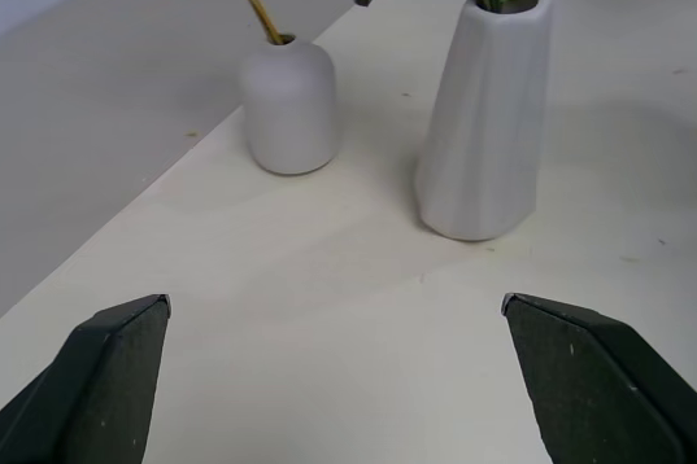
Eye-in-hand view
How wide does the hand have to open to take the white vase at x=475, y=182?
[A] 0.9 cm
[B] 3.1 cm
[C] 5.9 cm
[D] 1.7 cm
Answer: C
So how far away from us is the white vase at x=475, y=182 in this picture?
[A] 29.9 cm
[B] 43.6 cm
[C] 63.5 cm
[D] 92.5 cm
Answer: A
